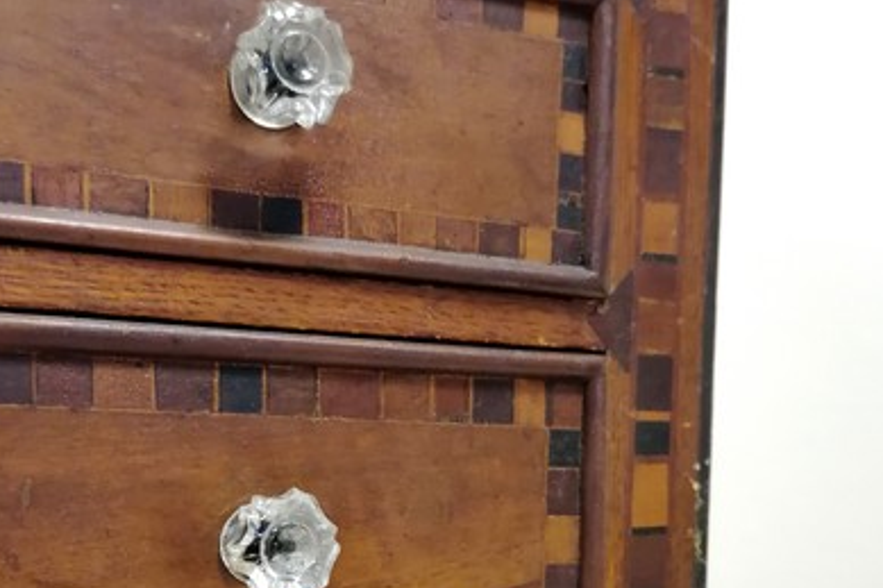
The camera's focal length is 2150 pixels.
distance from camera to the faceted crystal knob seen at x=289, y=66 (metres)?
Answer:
~0.393 m
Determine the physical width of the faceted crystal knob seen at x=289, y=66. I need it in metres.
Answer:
~0.024 m
